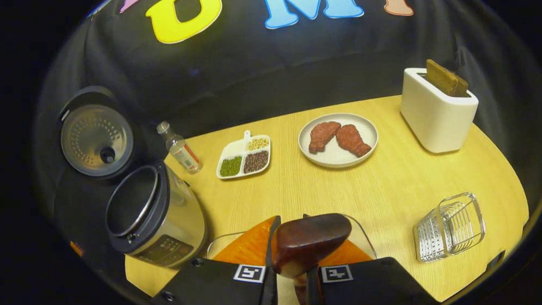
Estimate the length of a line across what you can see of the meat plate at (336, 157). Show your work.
Actual size ≈ 19.5 cm
Edge pixels: (298, 140), (377, 140)
Size in pixels = 377 − 298 = 79 px
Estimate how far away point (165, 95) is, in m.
0.527
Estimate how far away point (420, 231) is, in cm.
18.6
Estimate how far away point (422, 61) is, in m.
0.521
